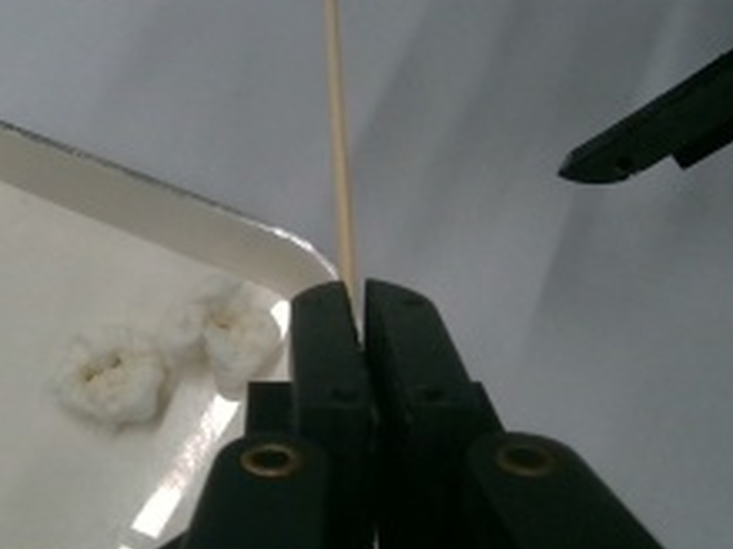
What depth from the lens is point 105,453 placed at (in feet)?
0.52

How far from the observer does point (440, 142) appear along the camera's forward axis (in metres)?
0.20

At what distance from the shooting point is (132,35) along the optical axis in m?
0.22

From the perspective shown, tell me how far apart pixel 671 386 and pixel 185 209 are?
0.399ft

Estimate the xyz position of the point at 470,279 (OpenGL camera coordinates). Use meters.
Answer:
(0.025, -0.001, -0.187)

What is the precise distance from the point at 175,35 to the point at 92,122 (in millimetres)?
39

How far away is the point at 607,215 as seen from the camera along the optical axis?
198mm

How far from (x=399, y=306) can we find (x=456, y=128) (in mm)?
123

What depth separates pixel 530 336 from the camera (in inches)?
7.12

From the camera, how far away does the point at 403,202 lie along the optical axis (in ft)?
0.64

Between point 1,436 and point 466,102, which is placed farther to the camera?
point 466,102

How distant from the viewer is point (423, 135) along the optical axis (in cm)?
20.6

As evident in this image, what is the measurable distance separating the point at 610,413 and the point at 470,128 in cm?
8.5

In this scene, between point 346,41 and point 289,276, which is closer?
point 289,276

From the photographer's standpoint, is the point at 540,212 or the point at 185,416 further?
the point at 540,212

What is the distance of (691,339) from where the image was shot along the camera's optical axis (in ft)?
0.60

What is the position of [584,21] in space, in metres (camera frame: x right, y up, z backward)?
(0.064, 0.075, -0.229)
